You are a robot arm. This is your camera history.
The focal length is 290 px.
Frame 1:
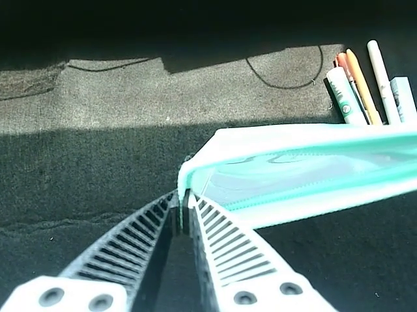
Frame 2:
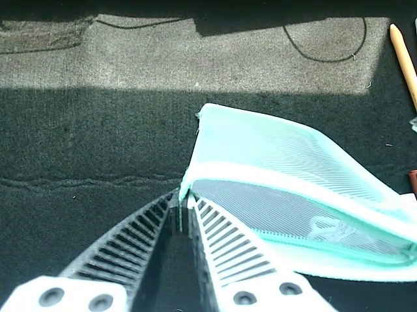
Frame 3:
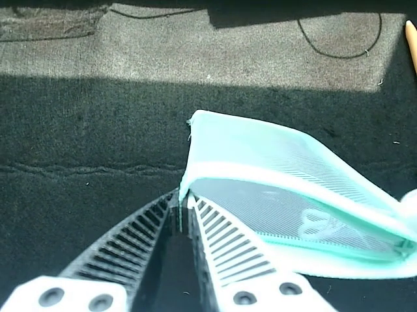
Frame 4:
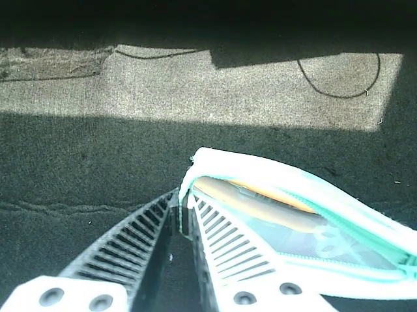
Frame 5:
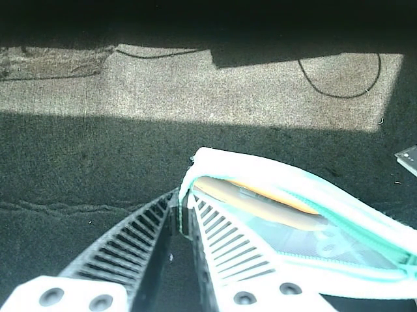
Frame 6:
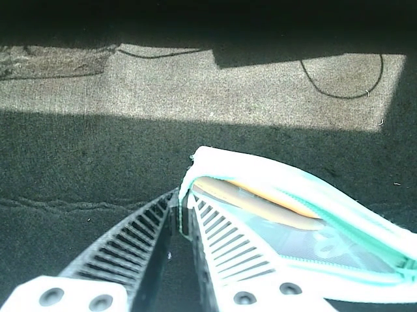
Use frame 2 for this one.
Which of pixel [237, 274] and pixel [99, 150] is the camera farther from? pixel [99, 150]
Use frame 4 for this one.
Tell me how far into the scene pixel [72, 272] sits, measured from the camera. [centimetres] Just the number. 8.4
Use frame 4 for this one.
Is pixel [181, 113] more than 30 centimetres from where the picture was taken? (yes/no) no
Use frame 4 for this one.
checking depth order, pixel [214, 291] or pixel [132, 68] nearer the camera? pixel [214, 291]
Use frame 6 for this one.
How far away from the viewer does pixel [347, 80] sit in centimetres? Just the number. 21.7
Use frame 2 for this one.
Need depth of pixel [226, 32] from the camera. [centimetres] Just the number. 33.2
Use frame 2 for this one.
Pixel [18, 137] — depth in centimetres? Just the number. 31.6
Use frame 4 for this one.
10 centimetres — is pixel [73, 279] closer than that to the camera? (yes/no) yes
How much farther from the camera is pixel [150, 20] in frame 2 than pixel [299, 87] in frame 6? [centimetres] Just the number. 12.2
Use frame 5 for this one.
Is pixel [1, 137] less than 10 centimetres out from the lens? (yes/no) no
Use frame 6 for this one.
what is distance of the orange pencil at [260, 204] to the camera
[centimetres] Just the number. 16.1
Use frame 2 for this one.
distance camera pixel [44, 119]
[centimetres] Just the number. 32.0
